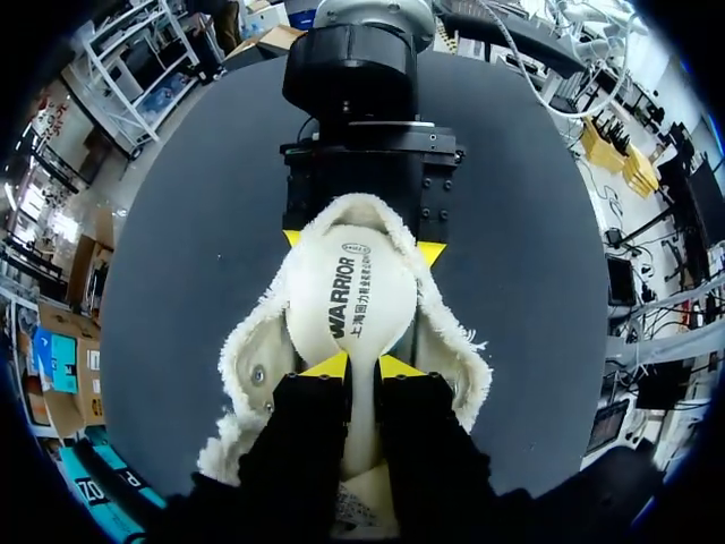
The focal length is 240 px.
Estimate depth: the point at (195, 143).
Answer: 27.3 centimeters
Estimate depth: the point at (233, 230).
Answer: 21.0 centimeters
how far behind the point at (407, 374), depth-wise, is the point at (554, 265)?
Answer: 9.1 centimeters
